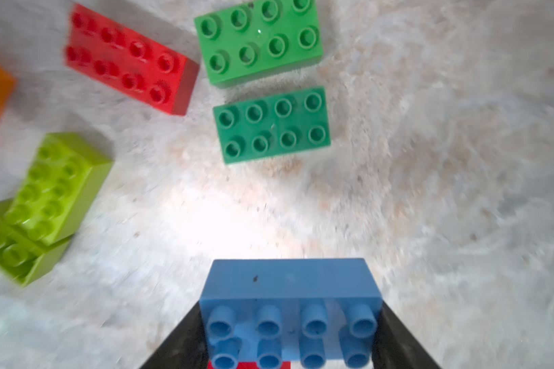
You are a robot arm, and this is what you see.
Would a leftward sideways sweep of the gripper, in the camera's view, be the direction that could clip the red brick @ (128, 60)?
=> yes
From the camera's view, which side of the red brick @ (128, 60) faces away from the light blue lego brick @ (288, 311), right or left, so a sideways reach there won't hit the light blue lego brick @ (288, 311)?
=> left
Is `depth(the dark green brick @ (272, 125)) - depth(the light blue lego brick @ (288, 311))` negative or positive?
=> positive
